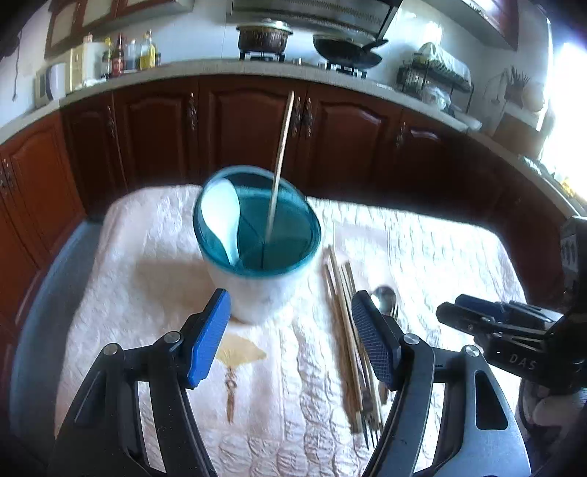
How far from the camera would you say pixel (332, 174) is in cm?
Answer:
93.8 centimeters or so.
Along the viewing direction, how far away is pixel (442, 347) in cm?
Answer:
24.8 centimeters from the camera.
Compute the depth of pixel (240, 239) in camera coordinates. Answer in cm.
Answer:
That's 24.4 centimeters.
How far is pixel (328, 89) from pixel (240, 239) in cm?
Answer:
approx 73.2 centimeters
